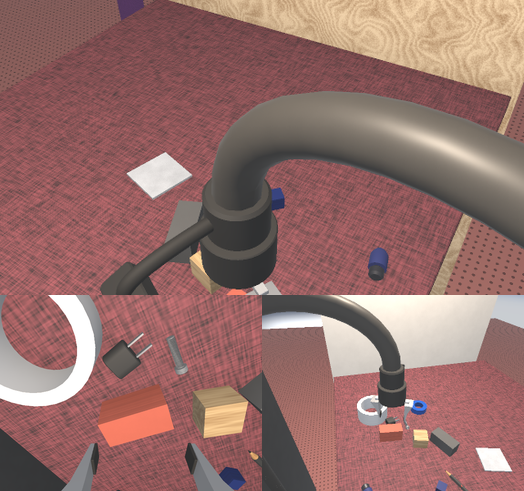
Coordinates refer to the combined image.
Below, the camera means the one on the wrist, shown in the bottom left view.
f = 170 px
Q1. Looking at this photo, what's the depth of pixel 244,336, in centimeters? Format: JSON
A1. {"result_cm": 16.5}

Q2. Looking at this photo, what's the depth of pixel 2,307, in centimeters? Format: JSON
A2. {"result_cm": 14.4}

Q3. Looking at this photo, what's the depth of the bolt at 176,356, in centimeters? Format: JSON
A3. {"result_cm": 16.2}

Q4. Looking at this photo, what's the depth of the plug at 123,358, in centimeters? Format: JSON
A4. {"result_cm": 15.1}

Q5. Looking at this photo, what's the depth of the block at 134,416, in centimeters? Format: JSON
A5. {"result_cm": 15.6}

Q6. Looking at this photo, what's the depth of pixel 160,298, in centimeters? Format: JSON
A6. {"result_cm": 14.6}

